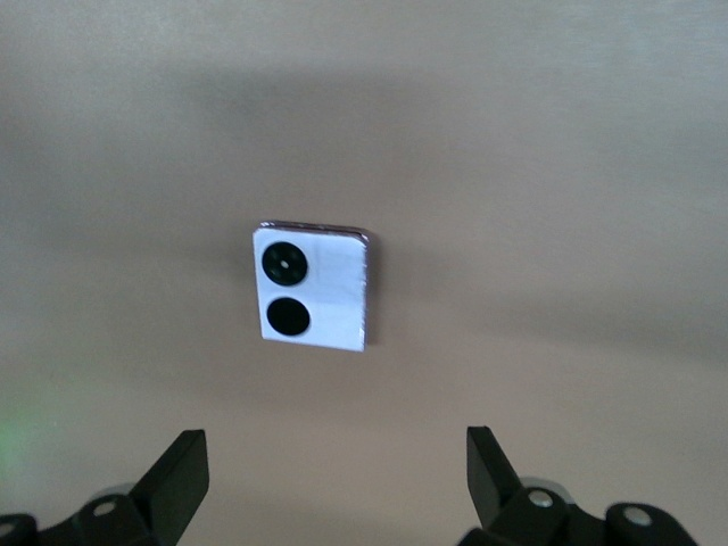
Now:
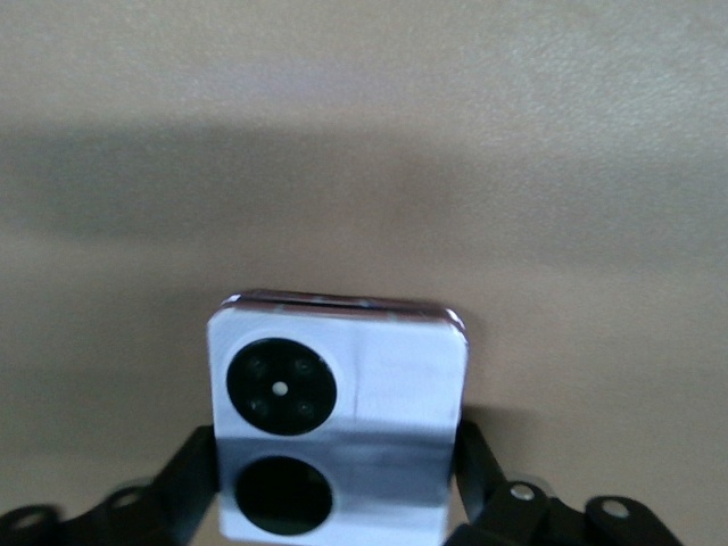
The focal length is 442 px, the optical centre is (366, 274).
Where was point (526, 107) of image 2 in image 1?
[389, 141]
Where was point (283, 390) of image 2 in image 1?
[286, 265]
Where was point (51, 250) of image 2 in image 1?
[184, 199]
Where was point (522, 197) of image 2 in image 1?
[391, 181]
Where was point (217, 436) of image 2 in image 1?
[258, 286]
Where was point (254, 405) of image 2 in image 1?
[273, 272]
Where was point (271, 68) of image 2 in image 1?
[279, 122]
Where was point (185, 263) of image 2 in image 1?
[243, 206]
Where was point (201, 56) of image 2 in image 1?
[250, 115]
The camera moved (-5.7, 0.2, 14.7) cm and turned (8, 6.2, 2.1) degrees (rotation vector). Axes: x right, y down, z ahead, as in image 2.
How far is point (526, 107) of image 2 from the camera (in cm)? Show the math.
Match in image 1: (389, 141)
Lens distortion: small
With the camera's turn undone = (389, 141) rotated by (-8, -6.2, -2.1) degrees = (337, 206)
Shift in x = 337 - 526 = -189 px
Pixels from centre = 337 - 366 = -29 px
Depth = (focal length * move right - pixels from centre * move ahead) / shift = (442 * (-5.7) - (-29) * 14.7) / (-189) = (-2519.4 - (-426.3)) / (-189) = -2093.1 / (-189) = 11.1 cm
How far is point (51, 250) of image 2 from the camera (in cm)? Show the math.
Match in image 1: (184, 199)
Lens distortion: small
With the camera's turn undone = (184, 199) rotated by (-8, -6.2, -2.1) degrees = (126, 267)
Shift in x = 126 - 51 = 75 px
Pixels from centre = 126 - 366 = -240 px
Depth = (focal length * move right - pixels from centre * move ahead) / shift = (442 * (-5.7) - (-240) * 14.7) / 75 = (-2519.4 - (-3528)) / 75 = 1008.6 / 75 = 13.4 cm
